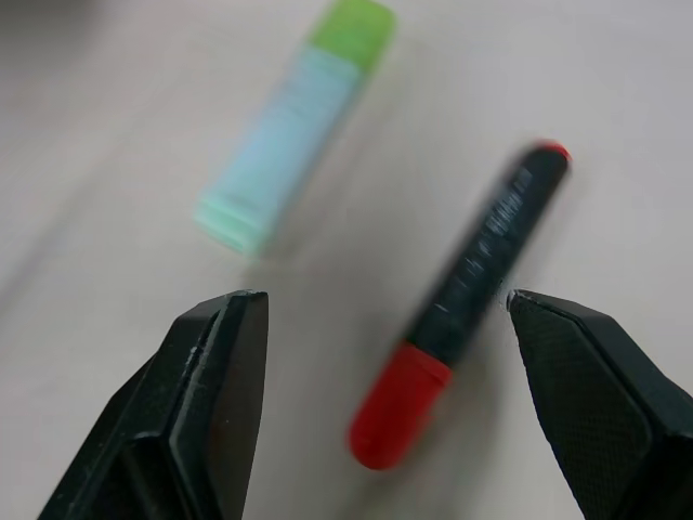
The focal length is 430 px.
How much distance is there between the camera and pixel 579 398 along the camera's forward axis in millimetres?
72

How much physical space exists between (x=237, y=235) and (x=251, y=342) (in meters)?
0.068

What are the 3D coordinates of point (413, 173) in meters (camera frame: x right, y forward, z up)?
(0.027, 0.158, 0.032)

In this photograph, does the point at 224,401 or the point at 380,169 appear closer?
the point at 224,401

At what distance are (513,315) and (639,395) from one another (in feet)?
0.137

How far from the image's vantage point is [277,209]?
0.146 metres

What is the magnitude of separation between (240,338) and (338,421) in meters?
0.061

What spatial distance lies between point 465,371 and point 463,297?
2.4cm

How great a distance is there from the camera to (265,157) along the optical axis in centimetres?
14.7

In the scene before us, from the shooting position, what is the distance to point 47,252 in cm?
13.6

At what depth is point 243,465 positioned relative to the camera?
0.069 metres

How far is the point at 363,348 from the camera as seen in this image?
0.133 meters

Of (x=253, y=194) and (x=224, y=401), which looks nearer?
(x=224, y=401)

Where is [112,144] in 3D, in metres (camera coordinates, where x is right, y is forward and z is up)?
(-0.082, 0.152, 0.041)

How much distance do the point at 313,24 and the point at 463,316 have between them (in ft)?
0.448

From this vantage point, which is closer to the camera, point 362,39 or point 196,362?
point 196,362

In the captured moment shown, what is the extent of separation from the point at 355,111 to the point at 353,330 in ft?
0.279

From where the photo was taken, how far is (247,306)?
0.079 m

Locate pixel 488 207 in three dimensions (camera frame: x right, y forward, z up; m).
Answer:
(0.050, 0.144, 0.018)

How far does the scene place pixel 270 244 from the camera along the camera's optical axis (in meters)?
0.142

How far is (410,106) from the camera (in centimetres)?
16.9
